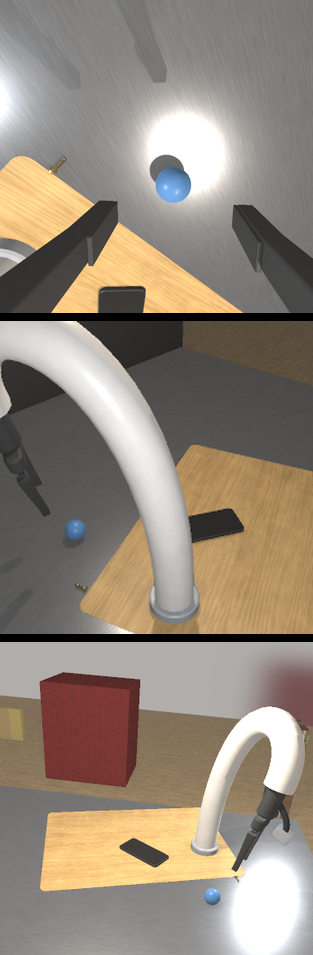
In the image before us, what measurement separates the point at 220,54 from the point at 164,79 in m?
0.07

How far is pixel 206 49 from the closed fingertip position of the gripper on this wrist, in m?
0.18

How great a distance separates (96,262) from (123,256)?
1.63 inches

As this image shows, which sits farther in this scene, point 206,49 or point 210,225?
point 210,225

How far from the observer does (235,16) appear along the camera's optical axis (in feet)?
0.66

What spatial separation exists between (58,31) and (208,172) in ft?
0.73

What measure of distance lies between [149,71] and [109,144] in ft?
0.31

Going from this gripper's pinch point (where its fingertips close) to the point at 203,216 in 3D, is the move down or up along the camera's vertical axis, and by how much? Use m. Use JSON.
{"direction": "down", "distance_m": 0.054}

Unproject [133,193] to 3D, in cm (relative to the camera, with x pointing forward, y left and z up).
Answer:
(27.0, 2.9, -4.8)

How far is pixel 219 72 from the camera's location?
220mm

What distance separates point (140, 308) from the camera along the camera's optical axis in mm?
343

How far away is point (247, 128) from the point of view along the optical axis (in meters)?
0.24

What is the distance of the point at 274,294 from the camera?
1.210 feet

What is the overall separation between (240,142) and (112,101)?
162mm

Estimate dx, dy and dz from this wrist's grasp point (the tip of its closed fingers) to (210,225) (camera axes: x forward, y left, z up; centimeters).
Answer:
(18.2, -7.0, -7.0)

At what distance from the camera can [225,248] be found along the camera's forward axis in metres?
0.32

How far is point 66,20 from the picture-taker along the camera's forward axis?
0.647 feet

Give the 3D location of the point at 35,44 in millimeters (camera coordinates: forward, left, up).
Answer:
(204, 115, 107)

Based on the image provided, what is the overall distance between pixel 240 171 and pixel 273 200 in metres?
0.08

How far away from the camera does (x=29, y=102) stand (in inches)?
8.78

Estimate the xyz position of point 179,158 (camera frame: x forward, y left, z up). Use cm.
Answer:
(25.6, -3.0, -0.3)

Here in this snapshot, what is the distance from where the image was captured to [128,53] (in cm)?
20.9
